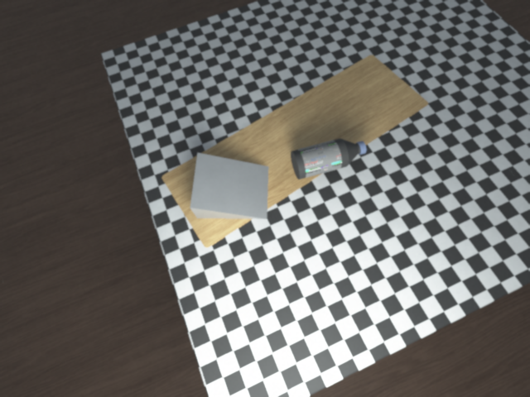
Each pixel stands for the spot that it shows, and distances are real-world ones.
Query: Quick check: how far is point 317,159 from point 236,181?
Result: approximately 7.5 inches
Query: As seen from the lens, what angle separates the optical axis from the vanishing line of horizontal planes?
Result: approximately 66 deg
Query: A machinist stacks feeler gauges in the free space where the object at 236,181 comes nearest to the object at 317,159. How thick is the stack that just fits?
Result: approximately 2.2 inches
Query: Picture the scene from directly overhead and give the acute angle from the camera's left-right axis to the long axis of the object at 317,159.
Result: approximately 16 deg
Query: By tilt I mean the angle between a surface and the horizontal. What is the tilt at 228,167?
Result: approximately 21 deg
